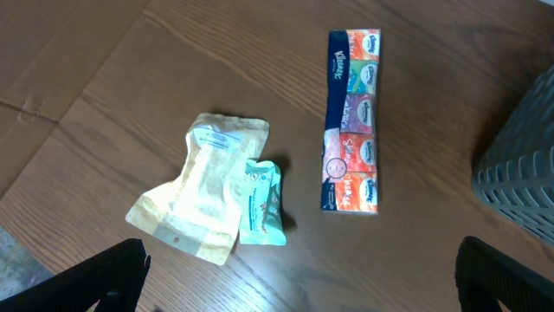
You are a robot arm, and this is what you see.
**The green pouch at pixel (260, 230) length?**
11.8 centimetres

**the green pouch at pixel (260, 230), width**
5.4 centimetres

**Compute the depth of the green pouch at pixel (260, 230) in camera coordinates.**
39.0 centimetres

